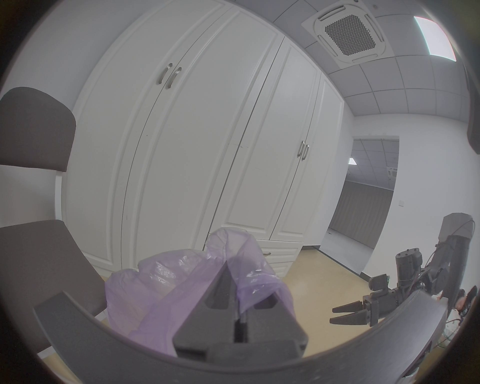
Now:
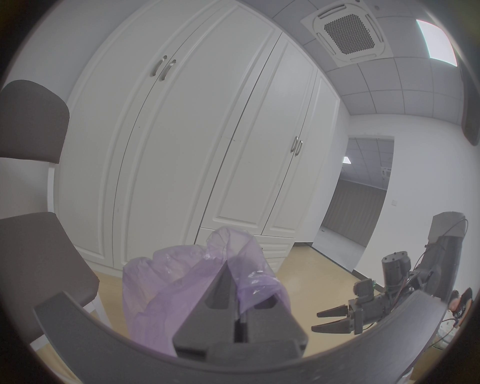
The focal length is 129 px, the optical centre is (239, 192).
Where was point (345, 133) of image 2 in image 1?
[350, 134]
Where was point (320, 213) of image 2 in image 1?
[327, 216]
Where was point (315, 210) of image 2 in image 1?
[322, 213]
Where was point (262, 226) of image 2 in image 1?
[270, 231]
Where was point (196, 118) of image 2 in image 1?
[203, 125]
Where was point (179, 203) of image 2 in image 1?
[188, 210]
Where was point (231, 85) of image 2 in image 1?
[237, 92]
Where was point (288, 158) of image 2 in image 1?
[295, 163]
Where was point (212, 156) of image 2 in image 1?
[220, 163]
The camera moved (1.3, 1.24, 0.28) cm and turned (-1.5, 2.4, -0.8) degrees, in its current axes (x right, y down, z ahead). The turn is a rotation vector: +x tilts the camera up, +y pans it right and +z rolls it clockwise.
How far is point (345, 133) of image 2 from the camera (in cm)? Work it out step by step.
Match in image 1: (350, 134)
Lens distortion: too large to triangulate
Estimated depth ~ 198.9 cm
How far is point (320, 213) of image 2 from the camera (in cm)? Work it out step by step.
Match in image 1: (327, 216)
Lens distortion: too large to triangulate
Estimated depth ~ 214.4 cm
